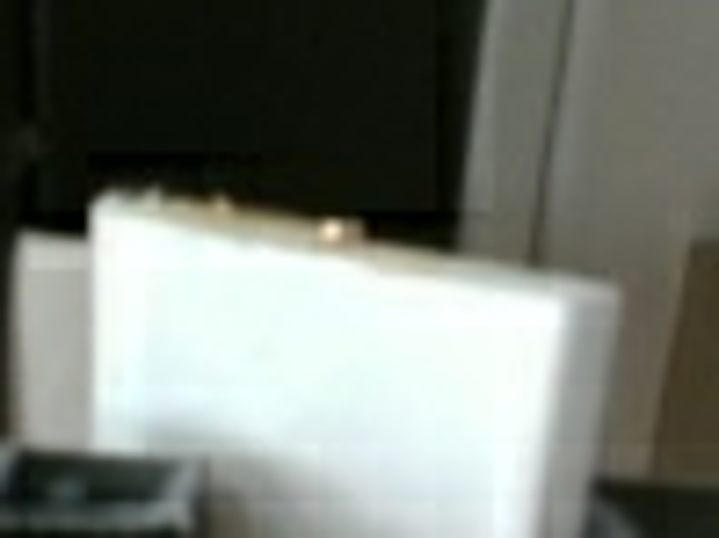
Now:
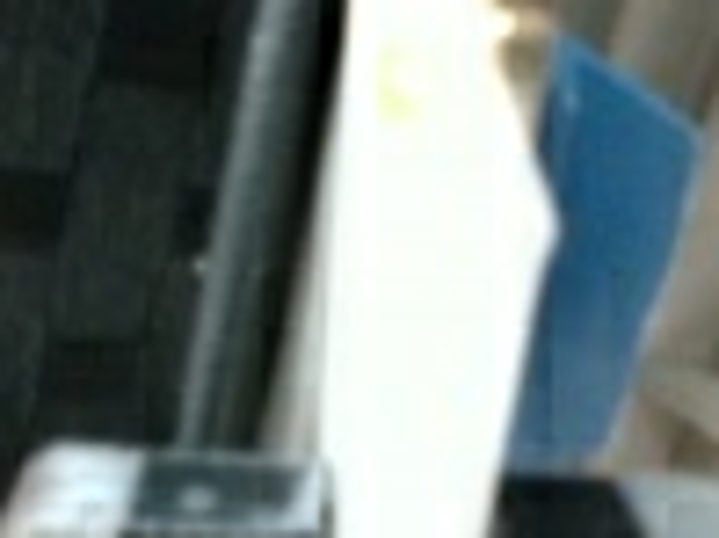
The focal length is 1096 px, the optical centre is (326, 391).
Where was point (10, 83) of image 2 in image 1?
out of view
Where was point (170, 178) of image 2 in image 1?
out of view
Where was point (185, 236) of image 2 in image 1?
out of view
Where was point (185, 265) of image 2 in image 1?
out of view
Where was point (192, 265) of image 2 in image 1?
out of view
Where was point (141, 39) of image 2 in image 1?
out of view
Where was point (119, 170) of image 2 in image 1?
out of view
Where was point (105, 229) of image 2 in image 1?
out of view
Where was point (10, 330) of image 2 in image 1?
out of view
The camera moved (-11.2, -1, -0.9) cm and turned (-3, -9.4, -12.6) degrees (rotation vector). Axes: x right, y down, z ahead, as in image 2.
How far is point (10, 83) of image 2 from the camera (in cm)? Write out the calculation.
Same point in image 1: out of view, so can't triangulate
Depth ≈ 33.4 cm
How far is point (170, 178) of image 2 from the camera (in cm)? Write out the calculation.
Same point in image 1: out of view, so can't triangulate
Depth ≈ 38.0 cm
